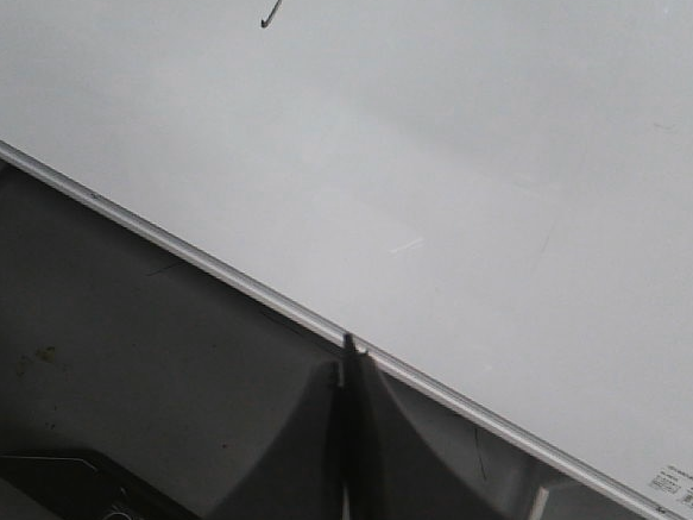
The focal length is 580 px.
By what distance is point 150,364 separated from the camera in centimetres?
117.2

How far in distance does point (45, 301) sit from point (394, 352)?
0.986 m

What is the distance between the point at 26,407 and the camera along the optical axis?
1120 millimetres

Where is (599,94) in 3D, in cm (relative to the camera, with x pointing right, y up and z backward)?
(14.5, 9.5, -33.9)

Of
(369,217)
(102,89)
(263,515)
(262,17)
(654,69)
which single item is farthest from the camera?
(102,89)

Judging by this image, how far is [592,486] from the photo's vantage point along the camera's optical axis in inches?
17.93

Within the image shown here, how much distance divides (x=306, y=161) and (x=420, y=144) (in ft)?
0.288

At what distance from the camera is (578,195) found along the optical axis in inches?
14.53

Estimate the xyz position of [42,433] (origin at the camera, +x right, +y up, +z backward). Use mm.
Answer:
(-568, -324, -1102)

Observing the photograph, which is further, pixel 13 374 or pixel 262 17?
pixel 13 374

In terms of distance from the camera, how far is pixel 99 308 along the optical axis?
1210 mm

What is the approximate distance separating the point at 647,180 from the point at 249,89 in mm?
268

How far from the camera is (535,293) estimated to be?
0.409 meters

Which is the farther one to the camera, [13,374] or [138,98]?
[13,374]

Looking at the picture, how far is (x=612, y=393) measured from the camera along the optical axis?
0.420 metres

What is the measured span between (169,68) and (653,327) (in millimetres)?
384

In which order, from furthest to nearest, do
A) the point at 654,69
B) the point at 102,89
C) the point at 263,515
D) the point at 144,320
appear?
the point at 144,320, the point at 102,89, the point at 654,69, the point at 263,515

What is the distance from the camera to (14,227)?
127.1 cm

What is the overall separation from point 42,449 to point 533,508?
88.8cm

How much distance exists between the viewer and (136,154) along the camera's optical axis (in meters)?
0.483

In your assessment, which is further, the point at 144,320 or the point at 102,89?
the point at 144,320

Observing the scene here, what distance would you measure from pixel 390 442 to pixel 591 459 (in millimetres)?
426

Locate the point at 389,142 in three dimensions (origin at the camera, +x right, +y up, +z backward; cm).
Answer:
(2.9, 8.1, -39.9)
